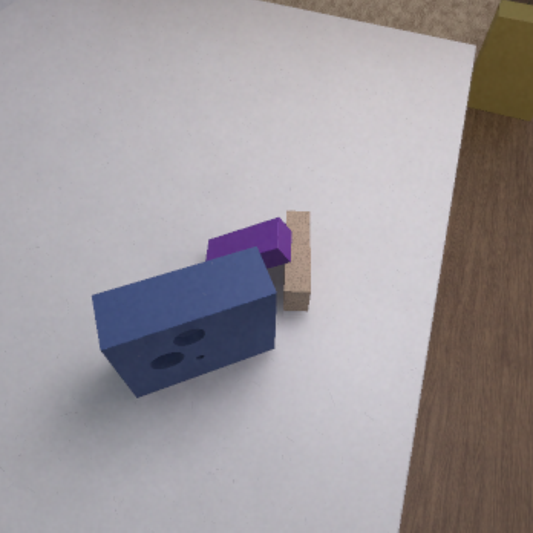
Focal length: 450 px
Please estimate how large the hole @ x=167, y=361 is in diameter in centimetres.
3.3

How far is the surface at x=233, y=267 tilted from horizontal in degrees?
0

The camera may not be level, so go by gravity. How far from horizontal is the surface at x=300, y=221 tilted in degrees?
0

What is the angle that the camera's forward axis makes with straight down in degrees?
33

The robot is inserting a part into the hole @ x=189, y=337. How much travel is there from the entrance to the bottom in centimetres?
0.9

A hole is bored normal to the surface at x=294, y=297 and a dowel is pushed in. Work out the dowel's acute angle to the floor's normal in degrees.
88

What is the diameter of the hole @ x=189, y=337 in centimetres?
3.0

